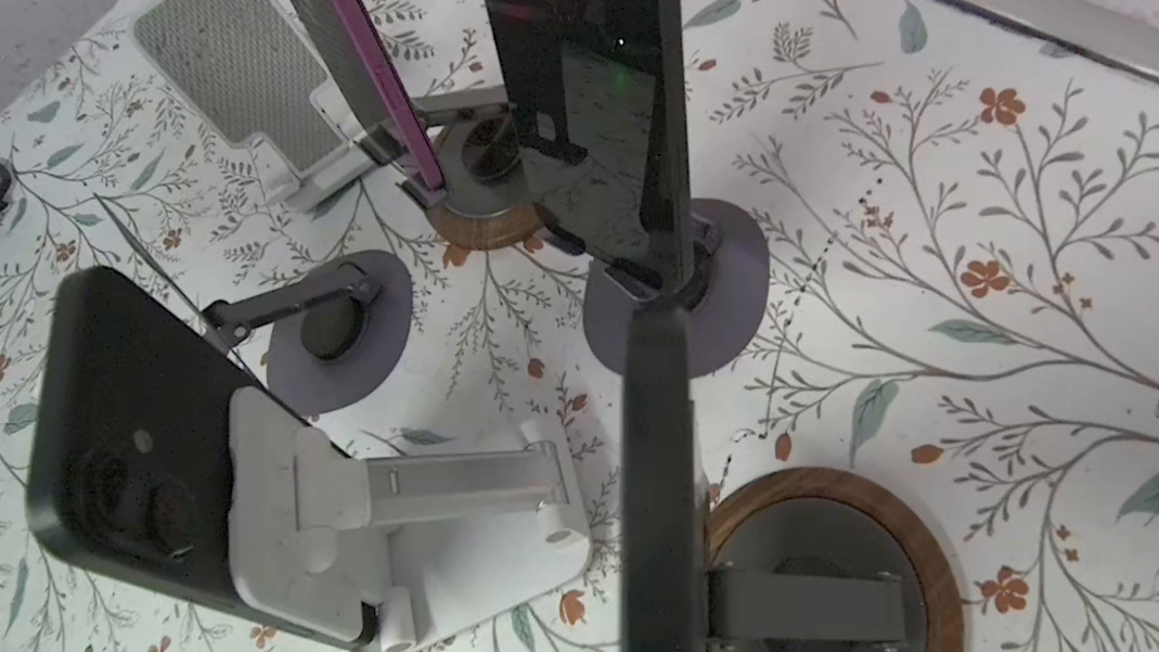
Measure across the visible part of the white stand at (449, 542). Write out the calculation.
Physical size ~ 11.8 cm
Endpoints: (230, 519), (588, 558)
Apparent size = sqrt((588 - 230)**2 + (558 - 519)**2) = 360 px
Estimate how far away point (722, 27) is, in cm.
36.4
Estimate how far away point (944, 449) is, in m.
0.25
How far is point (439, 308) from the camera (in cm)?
34.7
